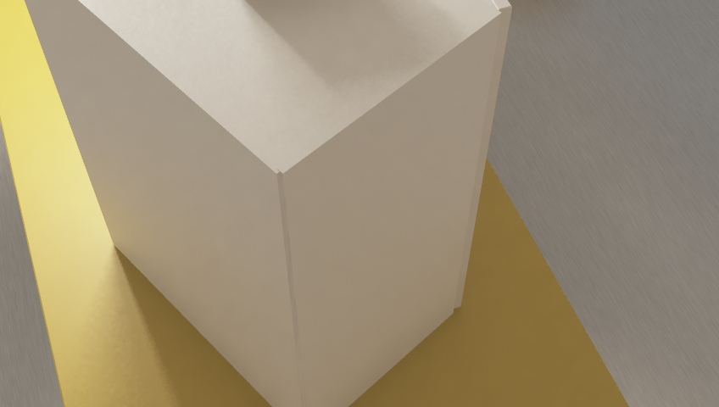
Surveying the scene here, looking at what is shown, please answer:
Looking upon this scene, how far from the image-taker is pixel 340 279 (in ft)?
3.301

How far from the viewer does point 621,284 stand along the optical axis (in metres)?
2.244

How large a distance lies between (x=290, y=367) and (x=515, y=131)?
4.981ft

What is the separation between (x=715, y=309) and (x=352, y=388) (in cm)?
125.1

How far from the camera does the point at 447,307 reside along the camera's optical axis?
4.323 feet

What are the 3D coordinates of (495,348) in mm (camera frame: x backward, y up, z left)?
(-1322, -191, -180)

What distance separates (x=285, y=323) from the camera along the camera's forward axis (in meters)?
1.017

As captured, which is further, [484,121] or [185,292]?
[185,292]

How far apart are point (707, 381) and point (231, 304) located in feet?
4.393

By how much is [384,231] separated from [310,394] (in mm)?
249

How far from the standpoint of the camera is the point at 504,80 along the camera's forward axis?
2.598m

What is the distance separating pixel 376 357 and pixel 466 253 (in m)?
0.171

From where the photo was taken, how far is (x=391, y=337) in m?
1.228

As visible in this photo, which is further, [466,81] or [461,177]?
[461,177]

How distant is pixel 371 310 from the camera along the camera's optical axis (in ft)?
3.688

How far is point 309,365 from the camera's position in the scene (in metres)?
1.088

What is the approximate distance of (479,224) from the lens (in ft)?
4.714

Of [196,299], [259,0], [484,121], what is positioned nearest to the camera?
[259,0]

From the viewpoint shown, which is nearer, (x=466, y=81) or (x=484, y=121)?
(x=466, y=81)

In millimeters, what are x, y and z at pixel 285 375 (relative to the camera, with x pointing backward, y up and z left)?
(-1135, -195, 84)

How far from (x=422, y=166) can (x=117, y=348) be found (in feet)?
1.835

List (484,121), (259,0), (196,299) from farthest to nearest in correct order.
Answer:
(196,299) → (484,121) → (259,0)

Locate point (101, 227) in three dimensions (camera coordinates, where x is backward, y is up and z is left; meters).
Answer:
(-1.432, -0.035, 0.370)
